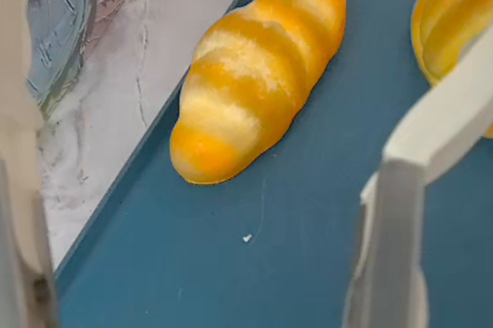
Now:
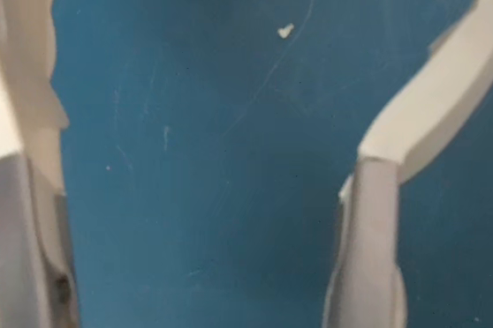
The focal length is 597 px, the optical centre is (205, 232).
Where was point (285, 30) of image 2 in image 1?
[247, 237]
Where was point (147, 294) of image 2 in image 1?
out of view
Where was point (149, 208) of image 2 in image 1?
out of view
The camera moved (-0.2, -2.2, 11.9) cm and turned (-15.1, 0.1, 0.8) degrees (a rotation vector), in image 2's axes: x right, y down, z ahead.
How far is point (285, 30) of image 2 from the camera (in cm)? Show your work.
Same point in image 1: (247, 237)
Lens distortion: small, but non-square pixels can throw off triangulation
Estimated depth ~ 15.8 cm
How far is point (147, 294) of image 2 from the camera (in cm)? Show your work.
Same point in image 1: out of view, so can't triangulate
Estimated depth ~ 15.3 cm
